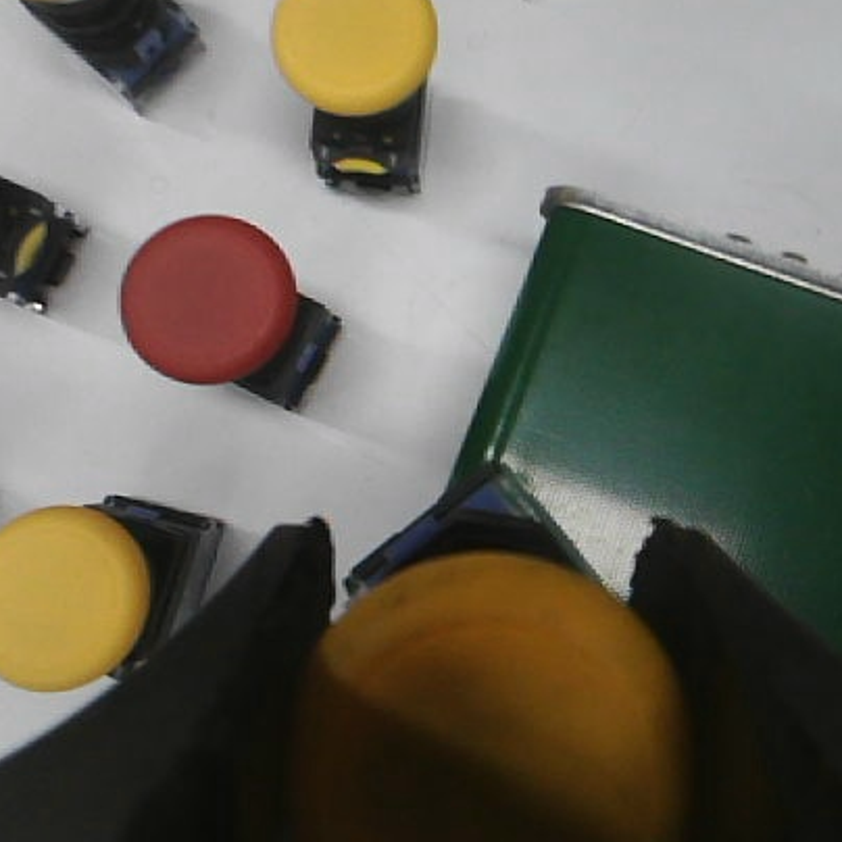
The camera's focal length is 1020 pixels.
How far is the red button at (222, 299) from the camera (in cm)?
22.1
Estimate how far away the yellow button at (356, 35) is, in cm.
23.5
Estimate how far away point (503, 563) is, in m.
0.103
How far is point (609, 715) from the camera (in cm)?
9.5
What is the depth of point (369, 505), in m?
0.293
